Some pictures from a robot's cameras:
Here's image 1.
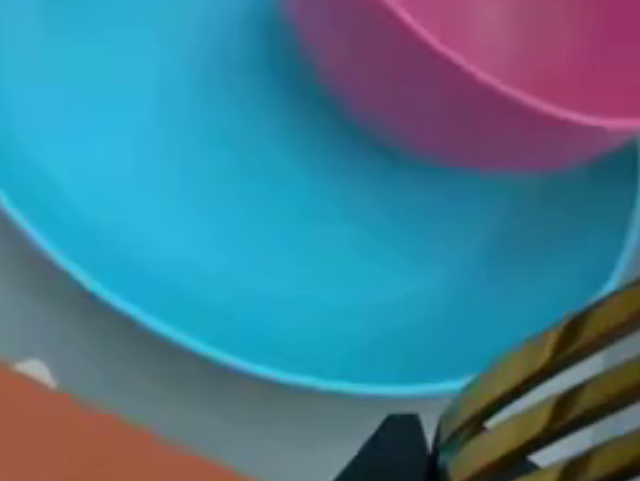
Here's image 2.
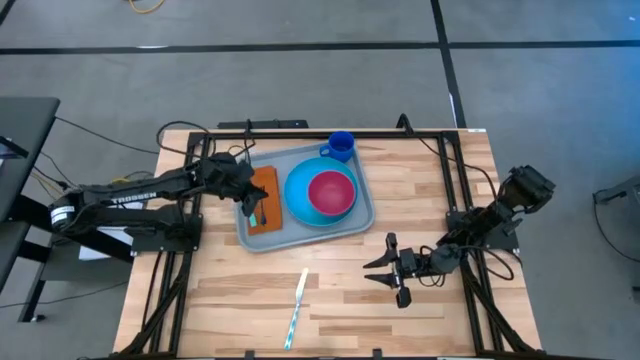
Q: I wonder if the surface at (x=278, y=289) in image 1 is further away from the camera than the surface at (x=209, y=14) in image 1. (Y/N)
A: N
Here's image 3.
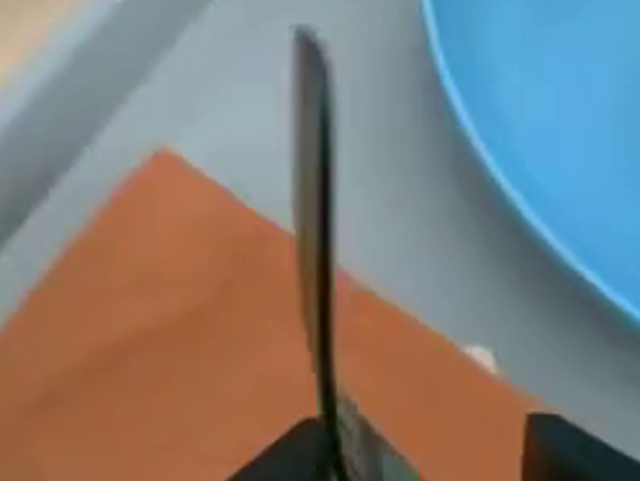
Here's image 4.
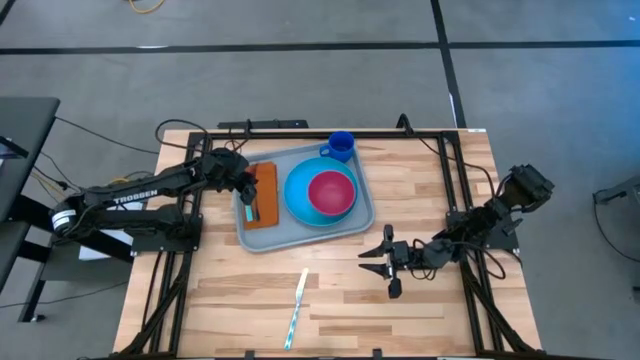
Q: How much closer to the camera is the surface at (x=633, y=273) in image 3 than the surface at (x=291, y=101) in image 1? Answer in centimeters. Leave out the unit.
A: 5.7
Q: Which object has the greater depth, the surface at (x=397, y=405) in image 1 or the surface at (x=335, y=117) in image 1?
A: surface at (x=335, y=117) in image 1
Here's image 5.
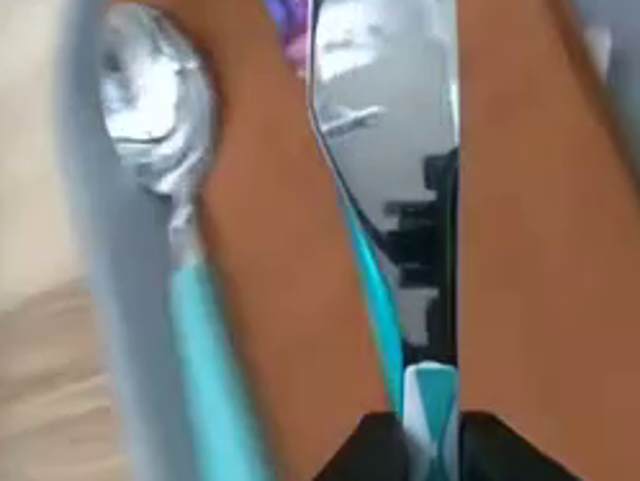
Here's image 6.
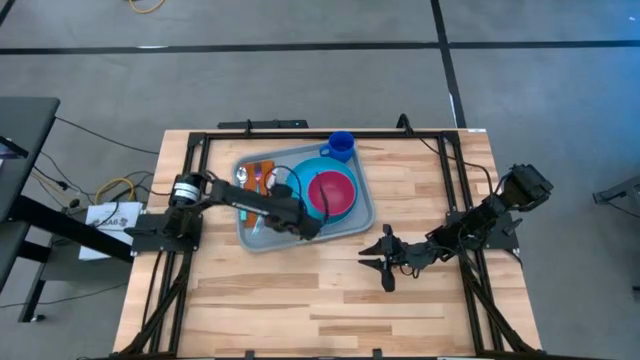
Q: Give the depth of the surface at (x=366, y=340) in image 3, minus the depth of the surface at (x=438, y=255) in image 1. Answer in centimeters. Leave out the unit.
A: -6.8
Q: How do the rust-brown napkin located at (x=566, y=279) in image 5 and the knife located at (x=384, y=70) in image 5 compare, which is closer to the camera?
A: knife
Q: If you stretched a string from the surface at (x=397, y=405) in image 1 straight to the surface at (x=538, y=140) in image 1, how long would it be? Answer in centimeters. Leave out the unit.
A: 9.4
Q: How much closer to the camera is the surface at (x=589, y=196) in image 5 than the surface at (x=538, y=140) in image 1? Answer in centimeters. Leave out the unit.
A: 5.9
